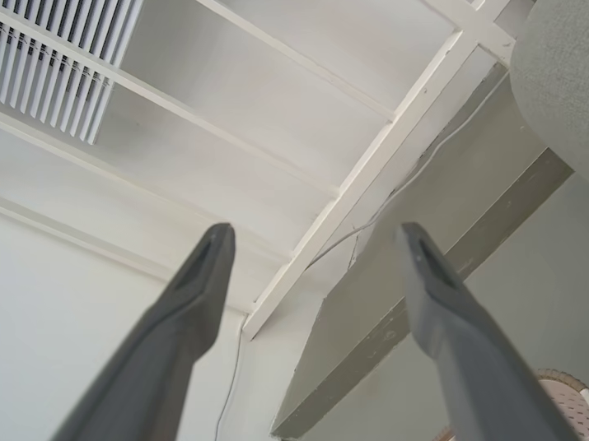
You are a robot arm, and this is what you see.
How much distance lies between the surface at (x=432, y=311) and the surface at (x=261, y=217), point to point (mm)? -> about 1033 mm
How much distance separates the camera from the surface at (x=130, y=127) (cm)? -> about 100 cm
